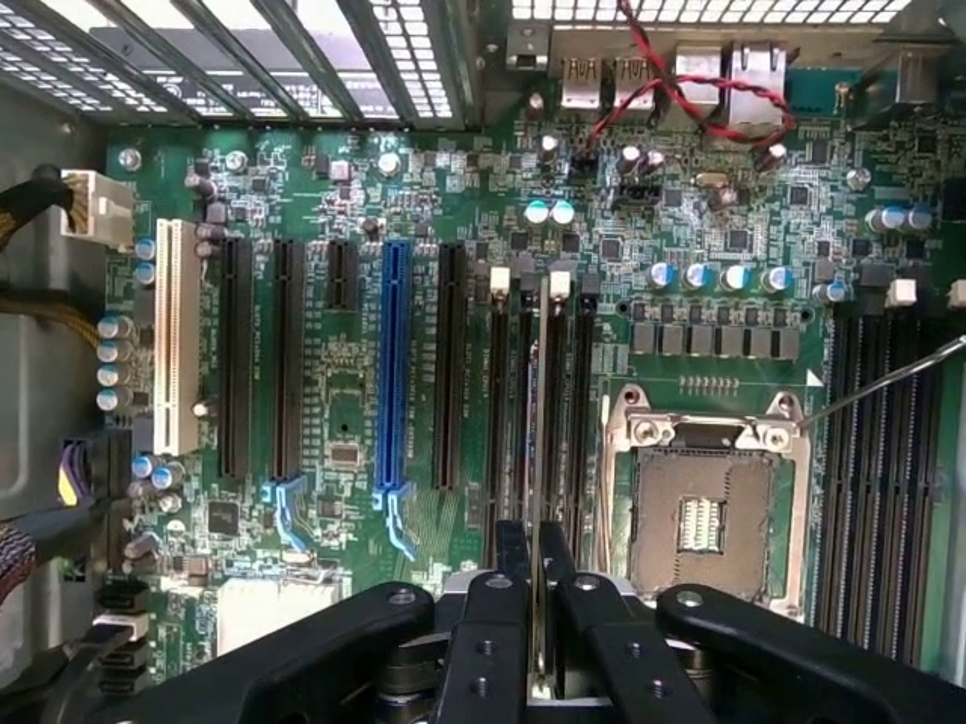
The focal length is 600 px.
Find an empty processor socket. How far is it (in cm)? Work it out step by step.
Position in the image: (701, 512)
Endpoints: (635, 521), (766, 530)
Apparent size = √((766 - 635)² + (530 - 521)²) = 131 px
Physical size ≈ 4.8 cm
Distance = focal length · physical size / apparent size = 600 · 4.8 / 131 = 22.0 cm
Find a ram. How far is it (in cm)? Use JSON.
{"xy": [533, 453], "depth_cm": 22.0}
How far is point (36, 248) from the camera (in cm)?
20.7
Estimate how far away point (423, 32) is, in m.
0.148
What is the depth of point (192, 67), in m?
0.177
